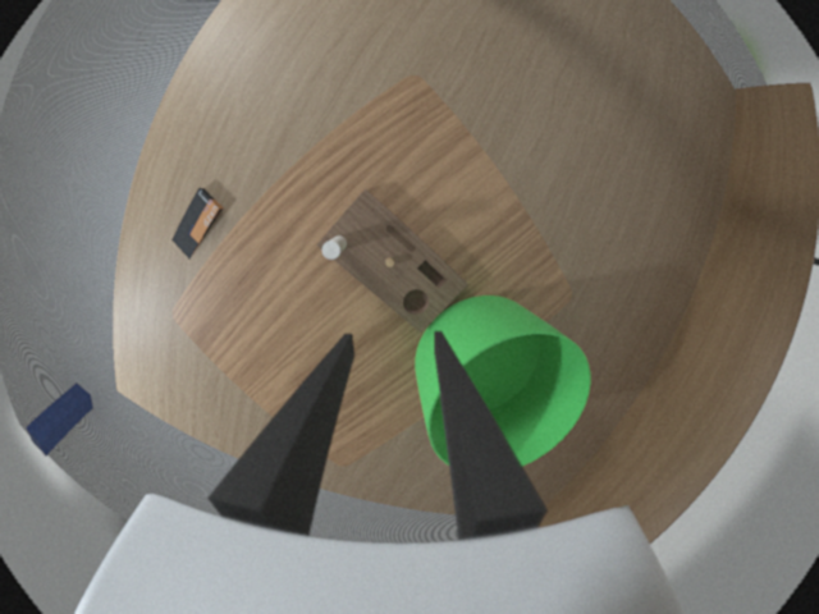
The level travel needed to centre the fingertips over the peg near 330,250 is 6 cm.
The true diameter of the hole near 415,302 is 3 cm.
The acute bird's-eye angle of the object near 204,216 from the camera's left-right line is 44 deg.
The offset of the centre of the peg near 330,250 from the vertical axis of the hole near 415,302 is 12 cm.
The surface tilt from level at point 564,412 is 90 deg.
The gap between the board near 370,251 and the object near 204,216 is 14 cm.
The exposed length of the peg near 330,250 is 6 cm.
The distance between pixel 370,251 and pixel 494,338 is 17 cm.
